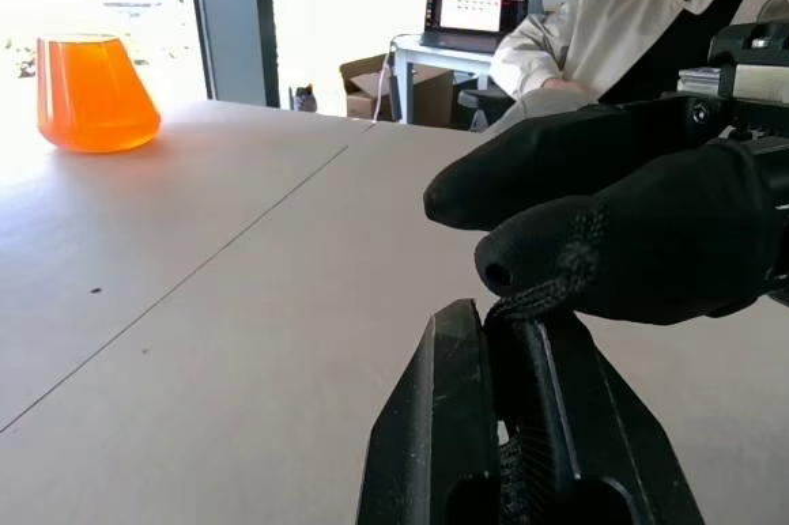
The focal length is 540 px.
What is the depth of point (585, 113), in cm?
13.3
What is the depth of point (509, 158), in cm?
12.4
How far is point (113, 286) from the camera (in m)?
0.311
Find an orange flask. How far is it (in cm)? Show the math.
Location: (95, 104)
Edge pixels: (97, 35), (99, 151)
Apparent size = sqrt((99 - 97)**2 + (151 - 35)**2) = 116 px
Physical size ~ 10.0 cm
Depth = focal length * physical size / apparent size = 540 * 10.0 / 116 = 46.6 cm
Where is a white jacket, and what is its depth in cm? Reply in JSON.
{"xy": [627, 3], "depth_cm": 98.9}
